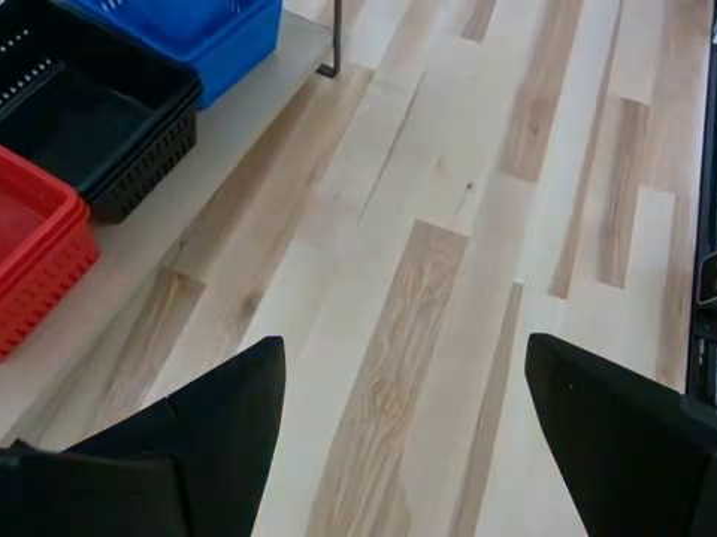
Need the camera-distance difference: pixel (x=617, y=67) minus pixel (x=429, y=190). (Unit: inches)
Answer:
Looks like 3 inches.
How much is the distance from pixel (x=580, y=191) to pixel (x=215, y=275)? (Unit: inches)
Answer:
Around 13 inches.
Straight-line distance, pixel (x=121, y=327) to pixel (x=505, y=382)? (Unit: inches)
Answer:
The distance is about 11 inches.
Does pixel (x=121, y=327) fall at a range of less than 30 inches from the camera?
Answer:
Yes
camera to pixel (x=507, y=193) distance pls
(Unit: inches)
Answer:
I'd say 17 inches.
For my depth test, please say which of pixel (x=580, y=191) and pixel (x=505, y=382) is the farther object.
Answer:
Pixel (x=580, y=191) is further.
